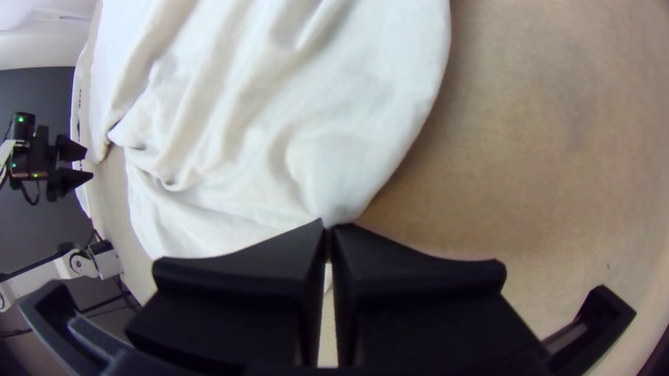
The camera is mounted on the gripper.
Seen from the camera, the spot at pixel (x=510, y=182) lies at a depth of 0.080 metres.
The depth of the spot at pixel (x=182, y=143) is 0.133 metres.
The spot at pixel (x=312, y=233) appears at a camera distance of 0.083 metres.
